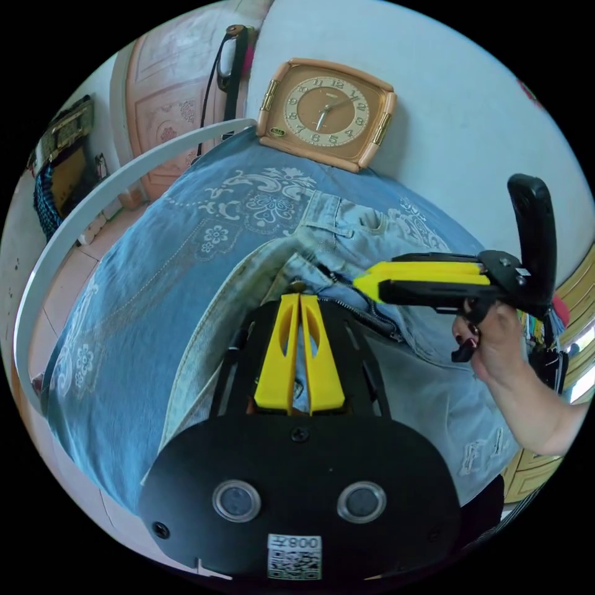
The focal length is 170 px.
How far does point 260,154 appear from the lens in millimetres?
451

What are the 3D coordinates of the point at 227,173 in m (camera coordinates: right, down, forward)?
(-0.188, -0.336, 0.356)

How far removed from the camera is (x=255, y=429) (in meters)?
0.048

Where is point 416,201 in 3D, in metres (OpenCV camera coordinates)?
(0.501, -0.431, 0.566)

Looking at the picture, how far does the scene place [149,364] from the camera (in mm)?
156

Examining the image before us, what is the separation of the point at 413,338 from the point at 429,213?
0.644 m

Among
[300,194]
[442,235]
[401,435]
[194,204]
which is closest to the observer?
[401,435]

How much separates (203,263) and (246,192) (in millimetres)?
216

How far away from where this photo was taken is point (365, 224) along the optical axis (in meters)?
0.317

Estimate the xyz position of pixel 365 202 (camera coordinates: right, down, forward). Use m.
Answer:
(0.190, -0.286, 0.426)

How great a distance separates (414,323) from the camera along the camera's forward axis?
0.839ft

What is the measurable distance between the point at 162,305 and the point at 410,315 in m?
0.383

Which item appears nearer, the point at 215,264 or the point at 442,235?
the point at 215,264

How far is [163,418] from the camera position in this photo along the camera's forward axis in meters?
0.133

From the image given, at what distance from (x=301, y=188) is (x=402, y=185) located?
0.604 meters

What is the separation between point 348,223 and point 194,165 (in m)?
0.452

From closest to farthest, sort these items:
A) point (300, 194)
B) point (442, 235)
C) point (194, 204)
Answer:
point (194, 204) → point (300, 194) → point (442, 235)

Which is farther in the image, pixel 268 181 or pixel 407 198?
pixel 407 198

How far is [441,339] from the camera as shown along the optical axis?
260mm

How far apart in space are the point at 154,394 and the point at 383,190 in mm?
792

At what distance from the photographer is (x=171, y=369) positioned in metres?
0.162

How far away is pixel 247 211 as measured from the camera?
1.002ft

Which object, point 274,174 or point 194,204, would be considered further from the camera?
point 274,174
